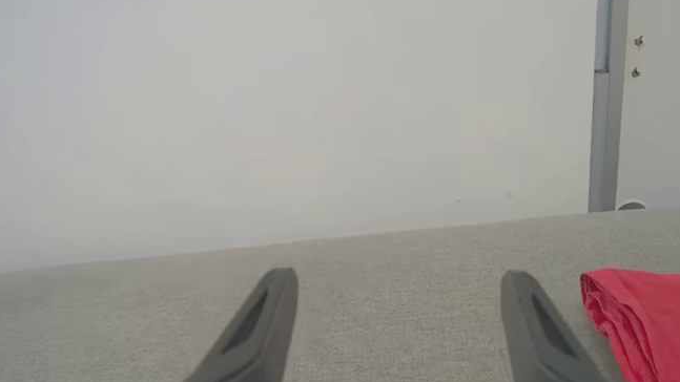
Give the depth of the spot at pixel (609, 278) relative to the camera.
29.1 centimeters.
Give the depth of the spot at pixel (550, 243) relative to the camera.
40.8 centimeters.
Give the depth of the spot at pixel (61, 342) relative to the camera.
40.5 centimeters.
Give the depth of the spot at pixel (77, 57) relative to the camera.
61.6 centimeters.
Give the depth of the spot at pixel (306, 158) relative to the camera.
65.0 centimeters.
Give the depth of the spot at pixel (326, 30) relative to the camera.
58.8 centimeters.
